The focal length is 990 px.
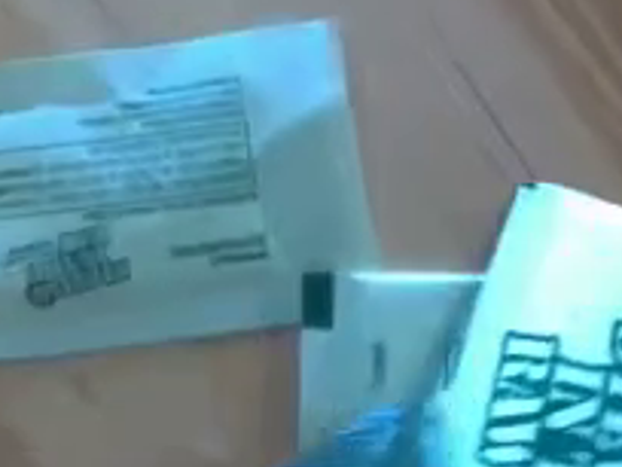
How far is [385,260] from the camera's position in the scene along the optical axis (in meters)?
0.119

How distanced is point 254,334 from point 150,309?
0.042ft

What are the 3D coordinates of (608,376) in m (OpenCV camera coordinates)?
(0.032, 0.016, 0.104)

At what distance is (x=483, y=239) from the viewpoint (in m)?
0.117

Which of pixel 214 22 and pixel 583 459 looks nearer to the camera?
pixel 583 459

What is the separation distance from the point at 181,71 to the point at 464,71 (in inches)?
1.31

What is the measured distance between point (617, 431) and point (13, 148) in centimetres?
7.8

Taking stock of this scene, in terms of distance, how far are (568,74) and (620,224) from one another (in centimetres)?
1.9

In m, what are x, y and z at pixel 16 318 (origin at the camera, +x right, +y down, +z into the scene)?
(-0.034, 0.010, 0.131)

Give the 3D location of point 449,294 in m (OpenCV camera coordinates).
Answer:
(0.016, 0.007, 0.116)

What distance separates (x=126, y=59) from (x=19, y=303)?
32 mm

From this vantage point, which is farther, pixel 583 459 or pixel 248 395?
pixel 248 395

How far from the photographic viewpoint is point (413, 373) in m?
0.117

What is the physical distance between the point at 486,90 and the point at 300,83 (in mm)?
22

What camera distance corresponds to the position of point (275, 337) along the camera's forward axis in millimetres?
123

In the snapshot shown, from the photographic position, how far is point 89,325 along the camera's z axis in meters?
0.129

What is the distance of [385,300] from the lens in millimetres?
118

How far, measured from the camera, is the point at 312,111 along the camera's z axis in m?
0.120

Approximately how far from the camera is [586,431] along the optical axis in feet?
0.338

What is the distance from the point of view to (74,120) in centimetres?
12.7
